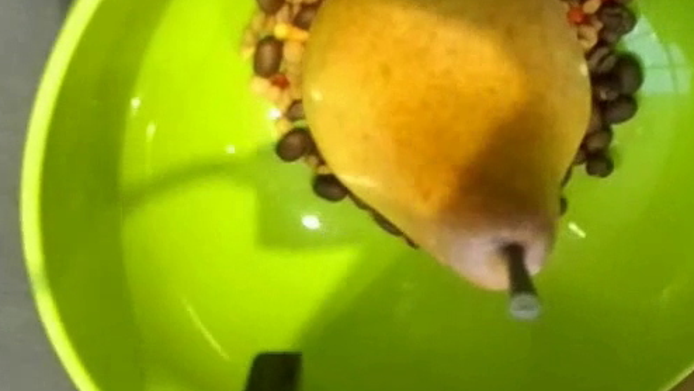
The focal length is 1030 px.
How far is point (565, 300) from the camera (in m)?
0.308
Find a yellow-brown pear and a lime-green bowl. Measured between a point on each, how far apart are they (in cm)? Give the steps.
Yellow-brown pear: at (444, 61), depth ≈ 21.8 cm
Lime-green bowl: at (201, 269), depth ≈ 28.4 cm
Offset across the image ≈ 7.7 cm
Depth offset = 28.4 - 21.8 = 6.6 cm
Straight-line distance = √(offset across the image² + depth offset²) = √(7.7² + 6.6²) = 10.1 cm
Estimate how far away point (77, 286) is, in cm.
22.5
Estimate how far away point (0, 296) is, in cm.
31.0
